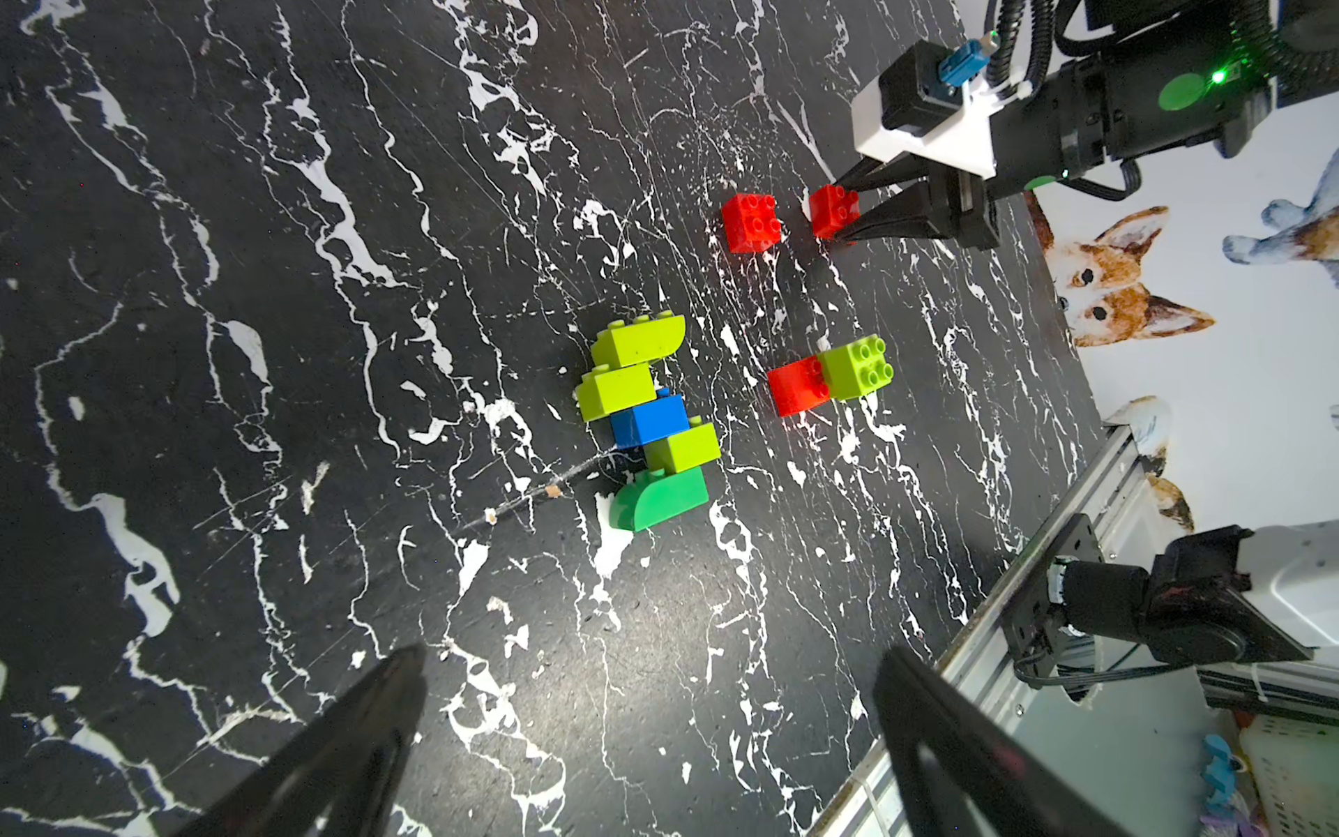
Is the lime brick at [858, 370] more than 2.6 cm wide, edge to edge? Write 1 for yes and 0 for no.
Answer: 1
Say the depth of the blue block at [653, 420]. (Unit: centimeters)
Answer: 24.2 cm
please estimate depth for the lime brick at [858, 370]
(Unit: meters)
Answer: 0.286 m
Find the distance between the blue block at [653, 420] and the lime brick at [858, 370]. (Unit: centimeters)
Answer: 13.6 cm
